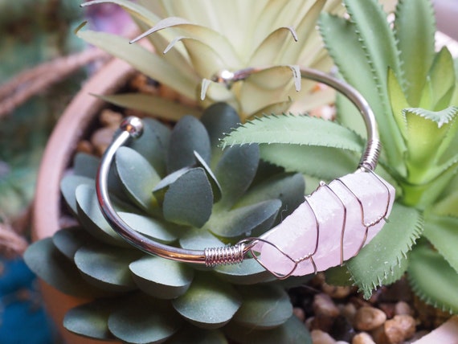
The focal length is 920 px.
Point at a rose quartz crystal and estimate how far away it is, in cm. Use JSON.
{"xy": [328, 226], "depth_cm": 19.9}
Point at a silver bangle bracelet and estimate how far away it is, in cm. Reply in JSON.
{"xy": [267, 239], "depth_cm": 19.9}
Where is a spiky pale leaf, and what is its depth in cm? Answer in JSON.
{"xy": [143, 60], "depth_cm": 25.4}
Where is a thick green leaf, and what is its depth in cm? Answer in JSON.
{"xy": [368, 66], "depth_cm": 23.9}
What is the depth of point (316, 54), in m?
0.255
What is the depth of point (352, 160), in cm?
23.5
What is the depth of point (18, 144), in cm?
33.2
